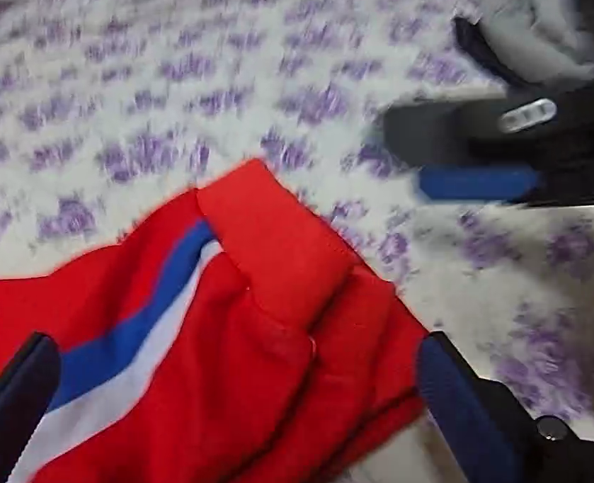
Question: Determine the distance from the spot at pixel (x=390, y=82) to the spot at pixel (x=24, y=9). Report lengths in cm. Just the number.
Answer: 66

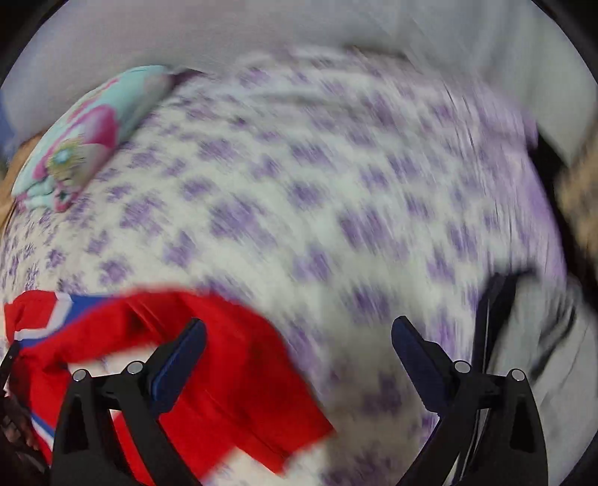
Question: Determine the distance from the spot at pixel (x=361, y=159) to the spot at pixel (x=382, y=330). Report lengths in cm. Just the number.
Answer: 25

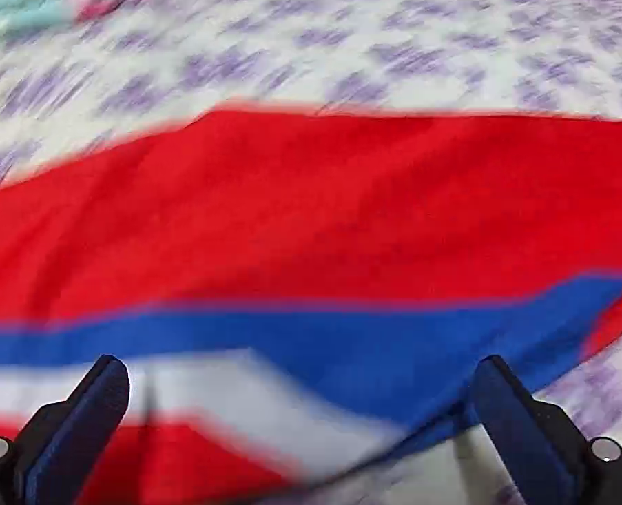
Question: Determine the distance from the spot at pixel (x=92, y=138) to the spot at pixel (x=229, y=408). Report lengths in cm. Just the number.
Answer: 18

